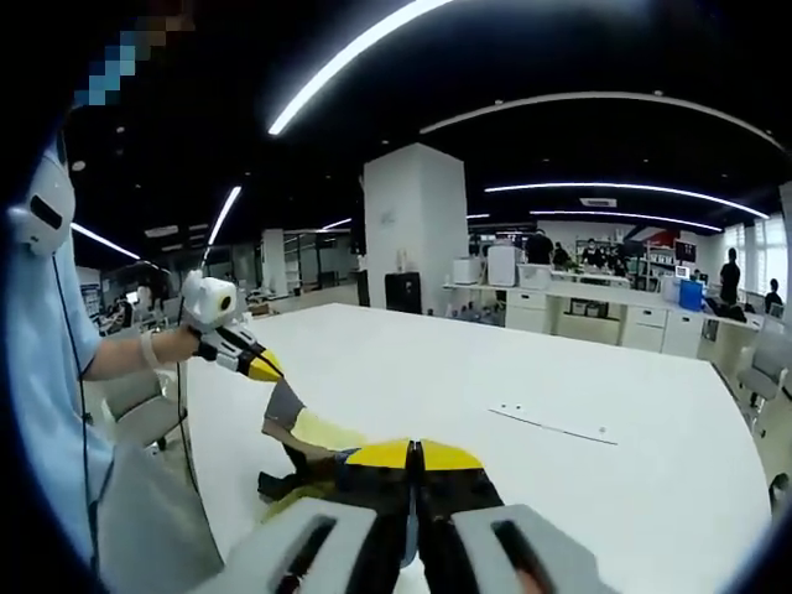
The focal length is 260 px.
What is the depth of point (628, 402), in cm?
44.3
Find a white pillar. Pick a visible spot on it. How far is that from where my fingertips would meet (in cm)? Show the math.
Where the fingertips would meet: at (432, 424), depth ≈ 12.8 cm
White pillar: at (415, 229), depth ≈ 285.6 cm
Ahead = object depth - fingertip depth = 285.6 - 12.8 = 272.8 cm
Right of the fingertips ≈ 4.3 cm
Down from the fingertips ≈ -106.7 cm
Straight-line distance = √(ahead² + right² + down²) = √(272.8² + 4.3² + (-106.7)²) = 293.0 cm
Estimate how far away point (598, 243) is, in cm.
479.3
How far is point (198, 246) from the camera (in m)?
4.55
